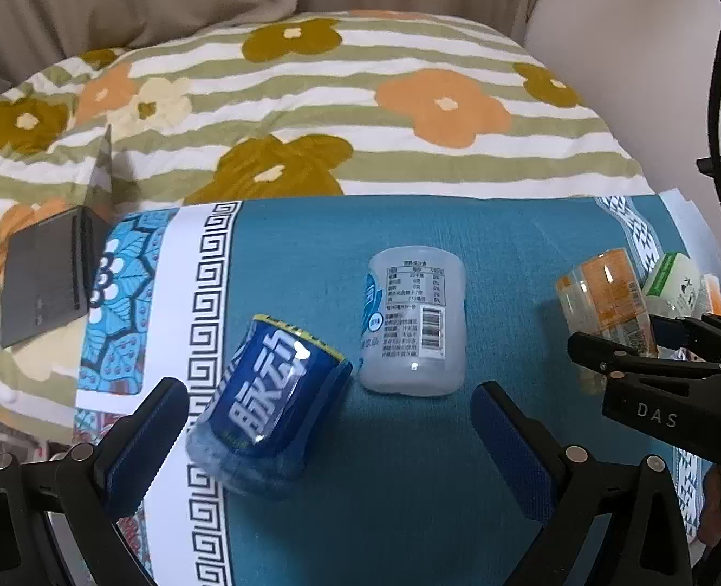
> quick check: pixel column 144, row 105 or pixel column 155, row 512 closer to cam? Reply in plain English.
It looks like pixel column 155, row 512 is nearer.
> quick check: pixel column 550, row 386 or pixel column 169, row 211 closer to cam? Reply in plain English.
It looks like pixel column 550, row 386 is nearer.
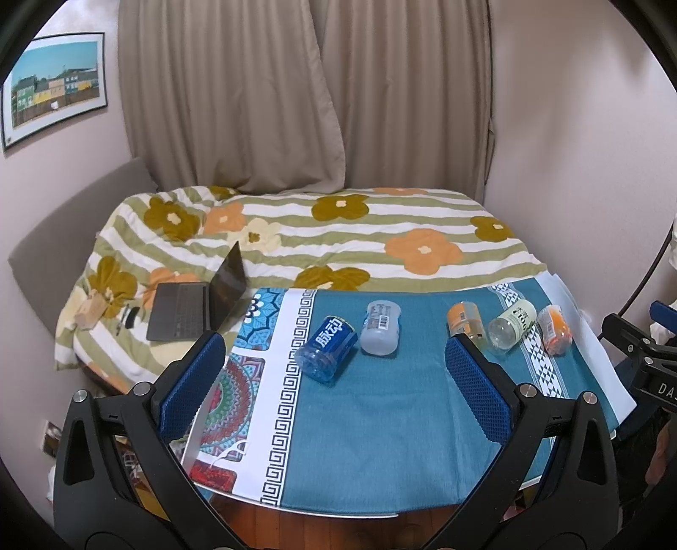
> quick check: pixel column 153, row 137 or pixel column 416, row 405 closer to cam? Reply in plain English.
It looks like pixel column 416, row 405 is nearer.
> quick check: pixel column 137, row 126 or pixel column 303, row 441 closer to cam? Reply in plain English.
It looks like pixel column 303, row 441 is nearer.
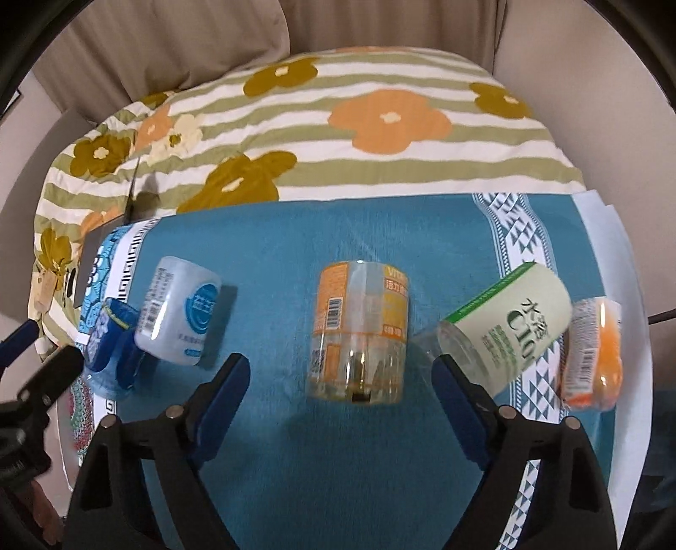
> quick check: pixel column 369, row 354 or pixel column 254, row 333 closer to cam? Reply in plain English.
It looks like pixel column 369, row 354 is nearer.
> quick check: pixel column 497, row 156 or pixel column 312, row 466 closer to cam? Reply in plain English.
It looks like pixel column 312, row 466 is nearer.
